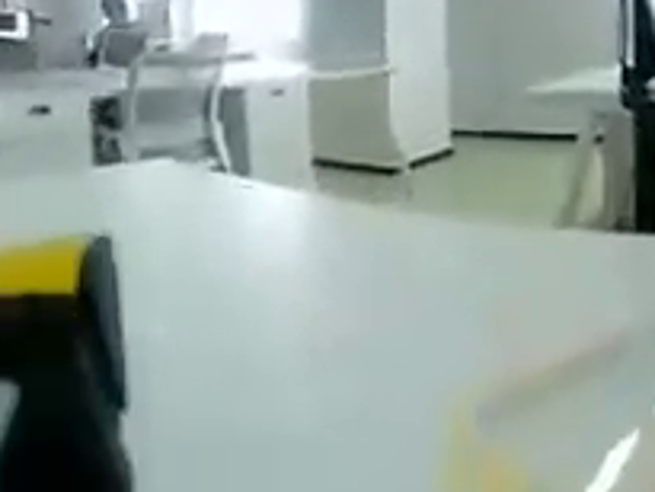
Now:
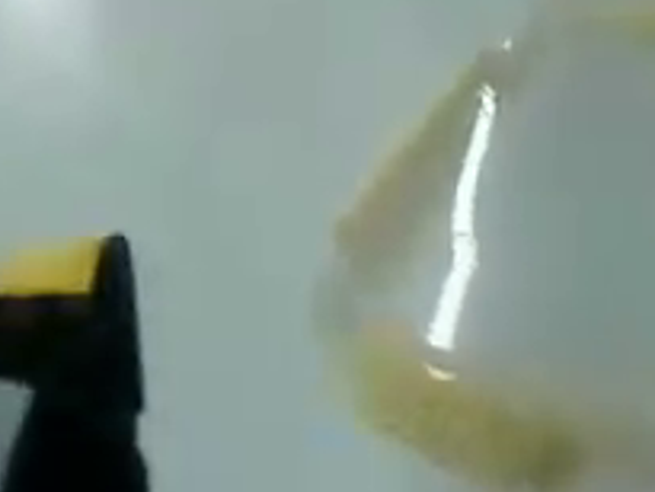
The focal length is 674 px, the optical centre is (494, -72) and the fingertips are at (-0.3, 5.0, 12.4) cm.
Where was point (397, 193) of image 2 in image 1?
[520, 397]
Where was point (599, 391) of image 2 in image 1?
out of view
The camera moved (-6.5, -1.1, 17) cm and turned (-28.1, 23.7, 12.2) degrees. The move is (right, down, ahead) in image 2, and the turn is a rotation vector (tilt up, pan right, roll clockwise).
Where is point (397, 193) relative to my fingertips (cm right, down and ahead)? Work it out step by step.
In image 1: (520, 397)
Lens distortion: too large to triangulate
Depth ≈ 25.8 cm
Right of the camera ≈ -3.9 cm
Down from the camera ≈ 10.8 cm
Offset = (right, down, depth) - fingertips = (-3.9, 10.8, 25.8) - (-0.3, 5.0, 12.4) = (-3.6, 5.8, 13.4) cm
Between the fingers? no
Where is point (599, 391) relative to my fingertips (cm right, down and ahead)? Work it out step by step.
In image 1: out of view, so can't triangulate
Depth ≈ 16.2 cm
Right of the camera ≈ 3.1 cm
Down from the camera ≈ 13.6 cm
Offset = (right, down, depth) - fingertips = (3.1, 13.6, 16.2) - (-0.3, 5.0, 12.4) = (3.4, 8.6, 3.8) cm
Between the fingers? no
